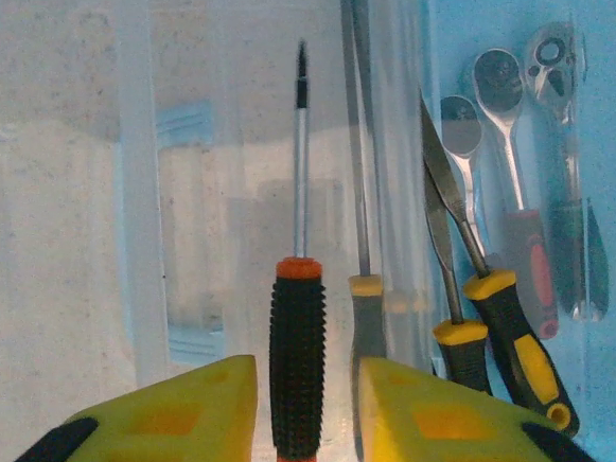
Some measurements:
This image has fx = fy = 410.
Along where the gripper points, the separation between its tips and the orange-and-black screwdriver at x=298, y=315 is 0.7 centimetres.
